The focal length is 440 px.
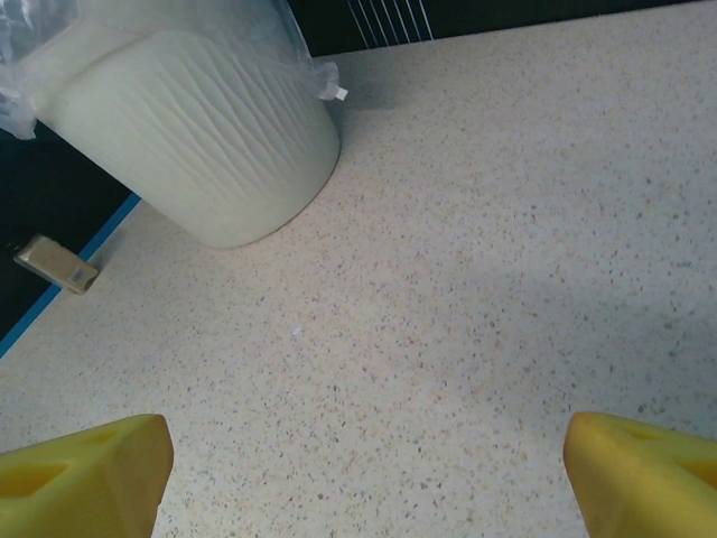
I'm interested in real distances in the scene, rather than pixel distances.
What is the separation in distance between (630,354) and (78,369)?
539mm

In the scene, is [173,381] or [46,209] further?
[46,209]

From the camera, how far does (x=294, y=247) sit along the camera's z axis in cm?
44.7

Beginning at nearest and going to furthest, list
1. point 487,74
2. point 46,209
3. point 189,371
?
point 189,371, point 487,74, point 46,209

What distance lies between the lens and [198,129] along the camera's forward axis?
362 mm

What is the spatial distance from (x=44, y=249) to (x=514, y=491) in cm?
59.9

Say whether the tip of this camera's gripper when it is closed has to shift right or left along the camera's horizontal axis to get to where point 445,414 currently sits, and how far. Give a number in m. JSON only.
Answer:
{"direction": "right", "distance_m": 0.053}

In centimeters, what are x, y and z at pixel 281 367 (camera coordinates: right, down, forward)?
(-6.5, 7.8, 36.4)

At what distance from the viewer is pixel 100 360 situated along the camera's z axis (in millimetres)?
487

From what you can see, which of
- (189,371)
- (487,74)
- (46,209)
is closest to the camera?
(189,371)

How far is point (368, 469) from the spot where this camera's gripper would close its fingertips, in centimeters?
20.9

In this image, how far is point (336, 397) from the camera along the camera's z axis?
32.3cm

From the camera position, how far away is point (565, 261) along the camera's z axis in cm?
30.3

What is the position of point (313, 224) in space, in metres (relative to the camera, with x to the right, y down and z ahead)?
(-0.048, -0.050, 0.454)

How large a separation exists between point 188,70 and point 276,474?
0.305 meters

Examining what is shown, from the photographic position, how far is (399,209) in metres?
0.409

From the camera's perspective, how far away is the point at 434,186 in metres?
0.405

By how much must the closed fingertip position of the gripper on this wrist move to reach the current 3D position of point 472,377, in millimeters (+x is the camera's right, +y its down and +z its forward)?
(72, 33, 193)

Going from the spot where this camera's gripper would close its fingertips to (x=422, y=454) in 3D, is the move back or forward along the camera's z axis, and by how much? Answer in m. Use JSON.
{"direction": "forward", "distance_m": 0.178}

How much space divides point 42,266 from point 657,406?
0.654 metres

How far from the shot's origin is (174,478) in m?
0.347

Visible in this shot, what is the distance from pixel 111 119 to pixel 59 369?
0.331m

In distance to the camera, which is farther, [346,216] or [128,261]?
[128,261]

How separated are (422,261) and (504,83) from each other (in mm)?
226

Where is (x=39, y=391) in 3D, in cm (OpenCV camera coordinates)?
(-37.3, 13.8, 50.5)

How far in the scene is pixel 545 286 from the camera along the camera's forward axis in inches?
11.79

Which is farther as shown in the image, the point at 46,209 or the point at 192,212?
the point at 46,209
